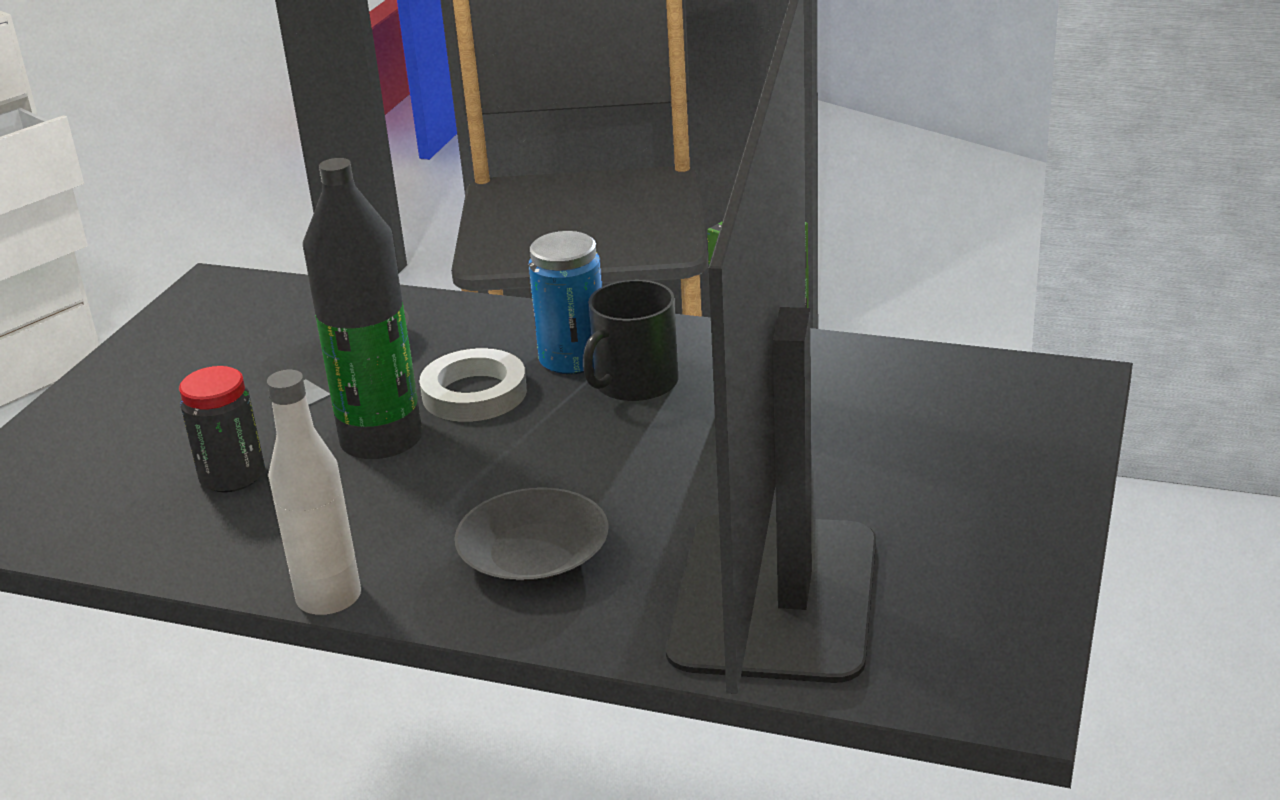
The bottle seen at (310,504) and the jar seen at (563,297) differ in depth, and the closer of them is the bottle.
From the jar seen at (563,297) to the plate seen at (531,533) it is 0.31 meters.
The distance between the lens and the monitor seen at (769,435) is 1.30 meters.
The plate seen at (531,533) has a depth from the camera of 1.55 meters.
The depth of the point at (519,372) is 1.77 meters.
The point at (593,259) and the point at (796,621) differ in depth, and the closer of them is the point at (796,621).
